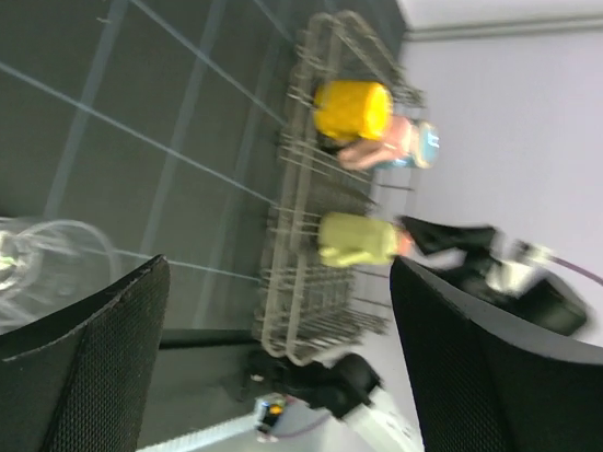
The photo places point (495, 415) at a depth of 77 millimetres.
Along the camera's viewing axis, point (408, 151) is 704 millimetres out.
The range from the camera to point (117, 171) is 377 millimetres.
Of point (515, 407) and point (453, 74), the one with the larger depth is point (453, 74).
